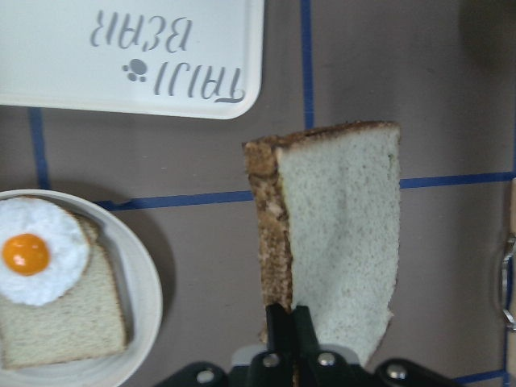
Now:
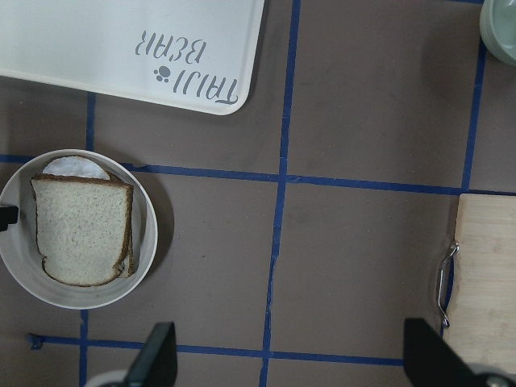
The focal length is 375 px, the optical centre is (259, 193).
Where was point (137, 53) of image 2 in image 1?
[94, 44]
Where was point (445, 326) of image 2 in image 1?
[510, 328]
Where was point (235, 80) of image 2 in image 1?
[237, 69]
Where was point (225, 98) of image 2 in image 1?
[227, 96]
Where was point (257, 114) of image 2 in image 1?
[272, 111]
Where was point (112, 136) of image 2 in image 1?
[75, 167]
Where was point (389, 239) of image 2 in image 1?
[443, 244]
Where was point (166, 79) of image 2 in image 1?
[142, 77]
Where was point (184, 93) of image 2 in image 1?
[170, 94]
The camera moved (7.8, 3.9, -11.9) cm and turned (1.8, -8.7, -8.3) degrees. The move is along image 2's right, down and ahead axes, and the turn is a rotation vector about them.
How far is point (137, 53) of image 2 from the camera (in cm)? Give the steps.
Same point in image 1: (94, 44)
Lens distortion: small
Without the rotation = (94, 44) rotated by (-1.8, 8.7, 8.3) degrees = (180, 47)
Shift in x = 180 - 137 = 43 px
Pixels from centre = 180 - 259 = -79 px
Depth = (focal length * move right - pixels from centre * move ahead) / shift = (375 * 7.8 - (-79) * (-11.9)) / 43 = (2925 - 940.1) / 43 = 1984.9 / 43 = 46.2 cm
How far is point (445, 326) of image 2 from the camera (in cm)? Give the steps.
Same point in image 1: (510, 328)
Lens distortion: small
Without the rotation = (510, 328) rotated by (-1.8, 8.7, 8.3) degrees = (579, 403)
Shift in x = 579 - 445 = 134 px
Pixels from centre = 579 - 259 = 320 px
Depth = (focal length * move right - pixels from centre * move ahead) / shift = (375 * 7.8 - 320 * (-11.9)) / 134 = (2925 - (-3808)) / 134 = 6733 / 134 = 50.2 cm
